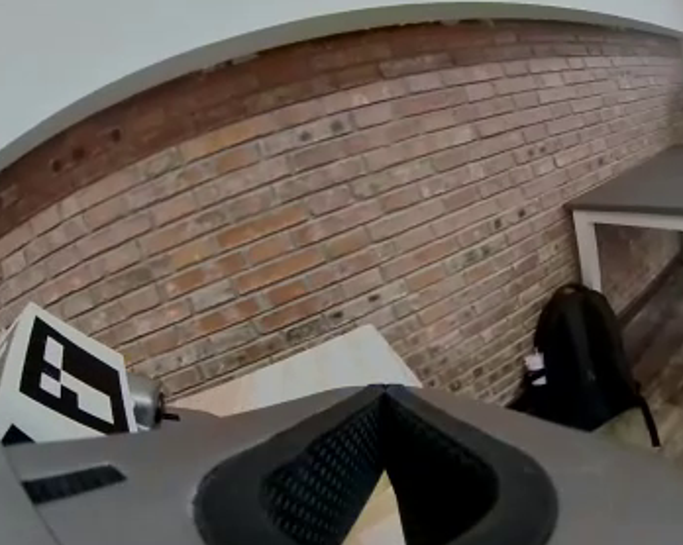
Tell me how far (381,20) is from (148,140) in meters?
0.66

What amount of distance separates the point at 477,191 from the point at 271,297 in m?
0.66

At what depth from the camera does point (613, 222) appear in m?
0.71

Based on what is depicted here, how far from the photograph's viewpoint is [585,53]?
76.4 cm

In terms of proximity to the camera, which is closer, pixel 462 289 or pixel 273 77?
pixel 273 77

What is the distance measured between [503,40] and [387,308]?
0.96 m

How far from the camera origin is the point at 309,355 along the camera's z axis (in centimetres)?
61.8

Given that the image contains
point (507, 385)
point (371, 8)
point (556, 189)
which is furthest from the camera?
point (507, 385)

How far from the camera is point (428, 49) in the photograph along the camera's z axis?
2.263 feet

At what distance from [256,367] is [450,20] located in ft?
3.85

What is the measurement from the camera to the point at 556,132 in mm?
813

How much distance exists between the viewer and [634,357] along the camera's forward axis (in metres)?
0.91

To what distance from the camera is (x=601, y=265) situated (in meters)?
0.97

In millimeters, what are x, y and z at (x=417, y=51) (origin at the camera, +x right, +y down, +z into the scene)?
(200, -626, 687)

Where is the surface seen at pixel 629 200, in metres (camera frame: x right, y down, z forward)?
(0.895, -0.206, 0.656)

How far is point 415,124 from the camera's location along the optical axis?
735 mm

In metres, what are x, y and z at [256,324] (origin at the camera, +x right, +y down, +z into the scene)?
(-0.224, 0.137, 0.779)

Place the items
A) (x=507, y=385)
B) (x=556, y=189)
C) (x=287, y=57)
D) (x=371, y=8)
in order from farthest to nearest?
(x=507, y=385) → (x=556, y=189) → (x=287, y=57) → (x=371, y=8)

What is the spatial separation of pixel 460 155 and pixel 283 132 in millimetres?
501

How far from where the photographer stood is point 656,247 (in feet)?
3.49

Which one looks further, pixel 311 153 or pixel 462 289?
pixel 462 289

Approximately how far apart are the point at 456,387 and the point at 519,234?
0.56 metres

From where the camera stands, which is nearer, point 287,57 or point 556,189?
point 287,57
